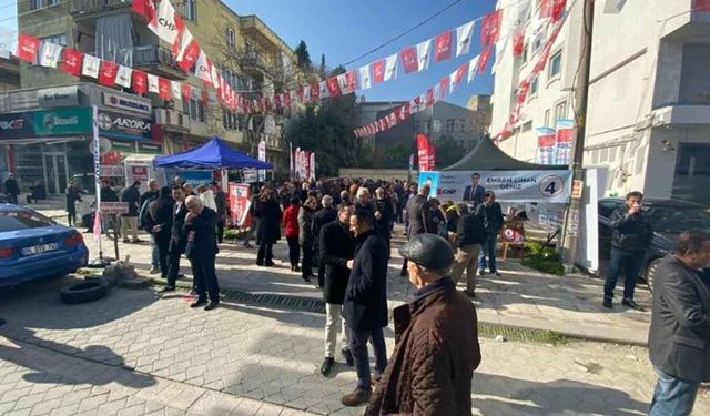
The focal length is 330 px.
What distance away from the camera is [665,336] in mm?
2443

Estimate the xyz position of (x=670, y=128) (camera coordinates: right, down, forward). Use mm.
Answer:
(9938, -2515, 10508)

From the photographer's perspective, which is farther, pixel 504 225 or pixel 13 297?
pixel 504 225

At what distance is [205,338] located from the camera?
4312 millimetres

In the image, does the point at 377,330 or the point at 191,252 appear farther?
the point at 191,252

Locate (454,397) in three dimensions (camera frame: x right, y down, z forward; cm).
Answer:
(47, 89, 157)

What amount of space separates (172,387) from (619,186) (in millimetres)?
14936

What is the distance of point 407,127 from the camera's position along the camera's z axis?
4700 cm

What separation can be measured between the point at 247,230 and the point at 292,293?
4.24 metres

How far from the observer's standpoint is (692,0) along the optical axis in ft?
30.4

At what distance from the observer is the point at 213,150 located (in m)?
9.41

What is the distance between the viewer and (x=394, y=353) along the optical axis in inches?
67.9

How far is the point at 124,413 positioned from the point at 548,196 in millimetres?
8081

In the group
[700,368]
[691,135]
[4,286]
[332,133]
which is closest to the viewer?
[700,368]

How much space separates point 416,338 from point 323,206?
453 centimetres

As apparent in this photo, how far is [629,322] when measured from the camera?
4.96 meters

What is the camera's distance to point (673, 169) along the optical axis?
35.3 feet

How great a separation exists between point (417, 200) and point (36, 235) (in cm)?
635

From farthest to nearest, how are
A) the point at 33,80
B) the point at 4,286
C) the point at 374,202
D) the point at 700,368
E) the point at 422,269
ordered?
the point at 33,80 > the point at 374,202 > the point at 4,286 > the point at 700,368 > the point at 422,269

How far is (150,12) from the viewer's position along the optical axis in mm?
7008

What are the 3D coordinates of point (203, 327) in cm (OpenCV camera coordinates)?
(-209, 166, 461)

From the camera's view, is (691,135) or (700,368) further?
(691,135)

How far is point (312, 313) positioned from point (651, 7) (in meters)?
14.3
